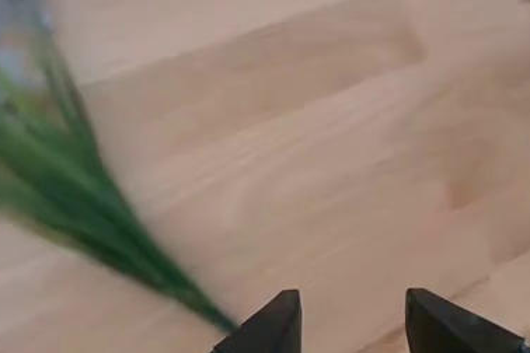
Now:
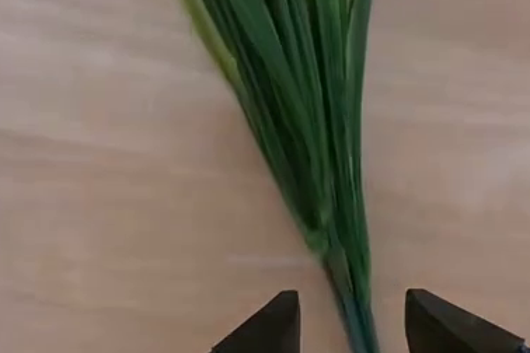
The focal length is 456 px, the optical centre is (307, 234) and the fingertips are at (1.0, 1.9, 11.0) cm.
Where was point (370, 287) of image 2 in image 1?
[210, 295]
